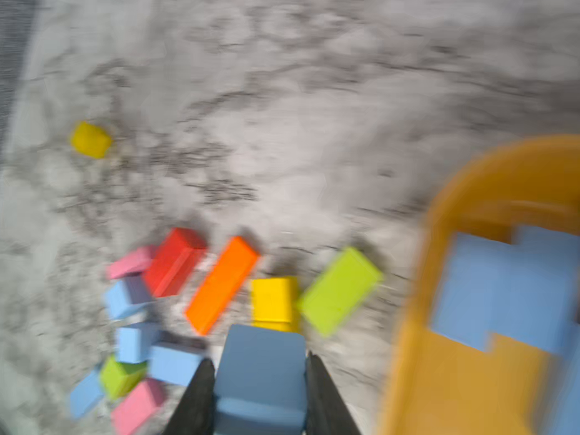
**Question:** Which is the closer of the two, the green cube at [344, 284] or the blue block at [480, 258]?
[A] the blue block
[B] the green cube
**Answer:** [A] the blue block

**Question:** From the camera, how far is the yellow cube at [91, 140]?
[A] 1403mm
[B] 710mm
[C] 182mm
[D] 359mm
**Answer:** [D] 359mm

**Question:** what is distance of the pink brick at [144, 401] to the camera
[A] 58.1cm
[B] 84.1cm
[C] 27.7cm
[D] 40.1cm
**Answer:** [C] 27.7cm

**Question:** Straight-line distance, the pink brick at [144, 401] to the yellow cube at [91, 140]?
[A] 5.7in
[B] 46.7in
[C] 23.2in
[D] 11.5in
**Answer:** [D] 11.5in

